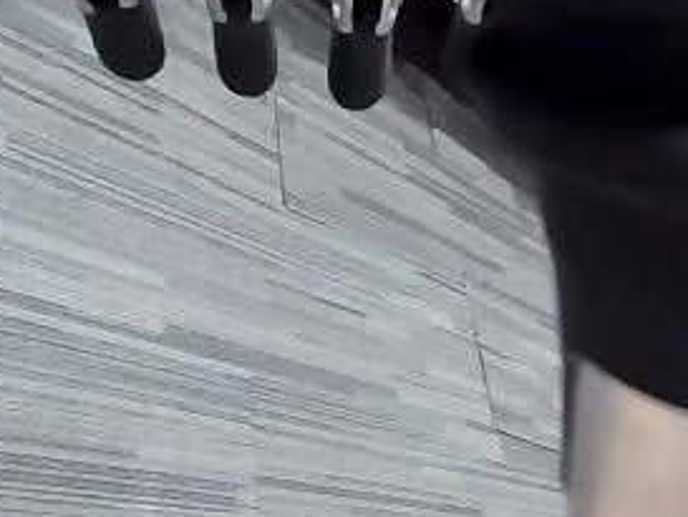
Q: does the spot at pixel (74, 238) sit closer to the lens than the spot at pixel (298, 339) does
Yes or no?
A: yes
Q: the depth at the spot at pixel (565, 167) in cm? Digits only.
A: 6.0
Q: Depth reading at the spot at pixel (611, 364) in cm? Digits only.
A: 6.8
Q: As seen in the photo, which lies farther from the camera: the spot at pixel (23, 44) or the spot at pixel (490, 84)?
A: spot at pixel (23, 44)
Q: Compute the depth of the spot at pixel (197, 71) in camera coordinates. Use cm. Digits only.
A: 114.0
